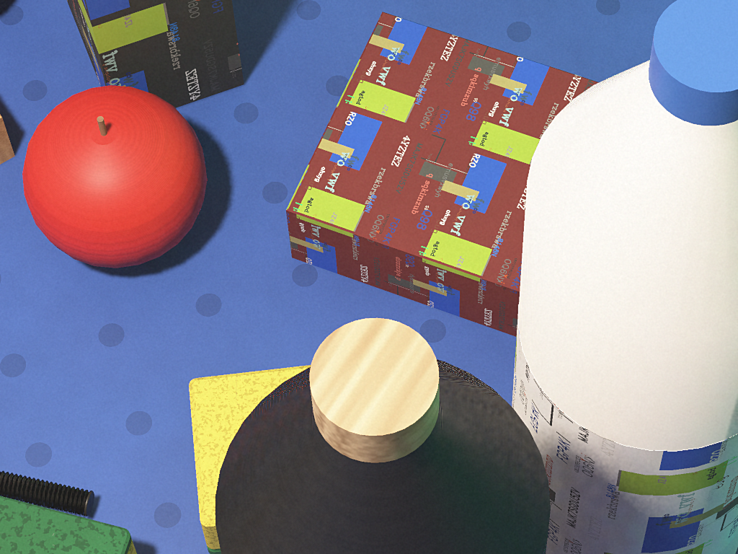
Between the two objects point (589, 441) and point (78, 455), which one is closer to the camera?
point (589, 441)

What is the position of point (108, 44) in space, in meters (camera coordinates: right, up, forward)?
(-0.100, 0.089, 0.866)

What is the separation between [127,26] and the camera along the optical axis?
2.825 feet

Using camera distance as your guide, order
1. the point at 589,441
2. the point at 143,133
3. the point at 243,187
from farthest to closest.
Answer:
the point at 243,187, the point at 143,133, the point at 589,441

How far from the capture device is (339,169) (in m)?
0.861

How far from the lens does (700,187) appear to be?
583 mm

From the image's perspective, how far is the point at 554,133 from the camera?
0.632 m

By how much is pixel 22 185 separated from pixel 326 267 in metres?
0.130

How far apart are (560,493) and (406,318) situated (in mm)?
154

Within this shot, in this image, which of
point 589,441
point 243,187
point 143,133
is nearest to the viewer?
point 589,441

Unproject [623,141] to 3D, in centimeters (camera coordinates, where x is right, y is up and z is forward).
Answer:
(6.7, 3.6, 59.0)

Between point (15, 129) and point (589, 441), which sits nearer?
point (589, 441)

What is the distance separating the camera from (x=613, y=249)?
1.979 ft

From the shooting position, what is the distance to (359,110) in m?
0.873

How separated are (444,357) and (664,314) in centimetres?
26.6

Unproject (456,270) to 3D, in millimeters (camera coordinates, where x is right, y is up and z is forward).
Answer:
(33, 2, 841)

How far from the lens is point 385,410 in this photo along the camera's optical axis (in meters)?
0.518

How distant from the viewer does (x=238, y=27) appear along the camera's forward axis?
0.940 meters

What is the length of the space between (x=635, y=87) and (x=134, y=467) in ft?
1.074

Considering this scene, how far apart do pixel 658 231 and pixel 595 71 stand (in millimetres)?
339

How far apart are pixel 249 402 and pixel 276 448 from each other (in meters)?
0.264

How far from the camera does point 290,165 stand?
2.981ft
